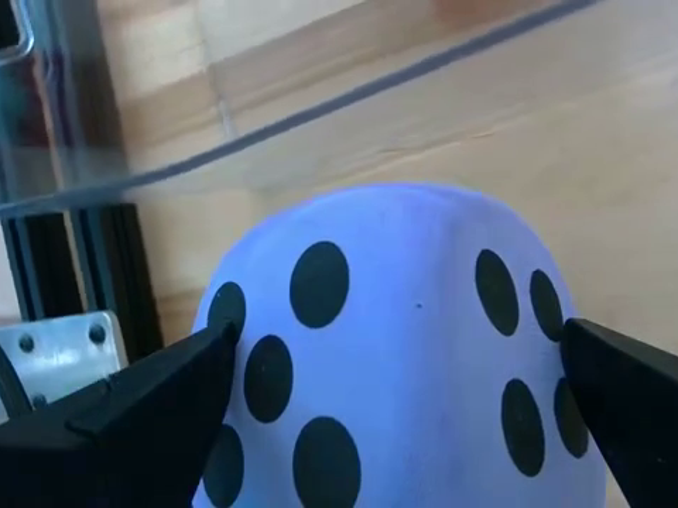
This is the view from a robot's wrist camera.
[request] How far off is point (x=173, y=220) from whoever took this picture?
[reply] 20.9 centimeters.
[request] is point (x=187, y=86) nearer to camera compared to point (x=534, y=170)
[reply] Nope.
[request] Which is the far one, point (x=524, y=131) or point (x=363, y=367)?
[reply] Point (x=524, y=131).
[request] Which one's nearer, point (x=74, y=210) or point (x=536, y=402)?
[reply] Point (x=536, y=402).
